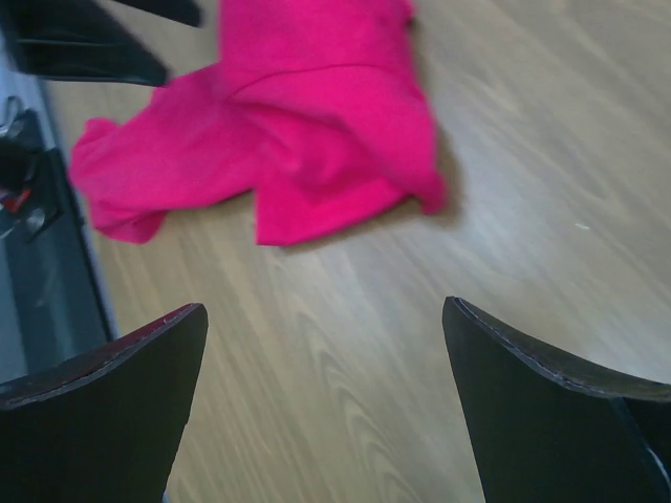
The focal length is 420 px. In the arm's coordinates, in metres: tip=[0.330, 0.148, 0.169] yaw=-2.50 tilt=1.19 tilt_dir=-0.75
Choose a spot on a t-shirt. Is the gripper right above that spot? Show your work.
T-shirt: pixel (304, 136)
Going straight down, the gripper lands at: (421, 336)
Offset right in the image ≈ -0.055 m
Offset up in the image ≈ 0.131 m
Image right, in the arm's axes = (cos(yaw), sin(yaw)) = (cos(-2.50), sin(-2.50)) = (-0.801, -0.598)
Image up, in the arm's axes = (-sin(yaw), cos(yaw)) = (0.598, -0.801)
Move = offset right × image right + offset up × image up = -0.055 × (-0.801, -0.598) + 0.131 × (0.598, -0.801) = (0.122, -0.072) m
Goal = tip + move = (0.330, 0.148) + (0.122, -0.072) = (0.452, 0.076) m
Length of the move = √(0.122² + (-0.072)²) = 0.142 m
Lined up (within 0.02 m)? 0.142 ≥ 0.02, so no
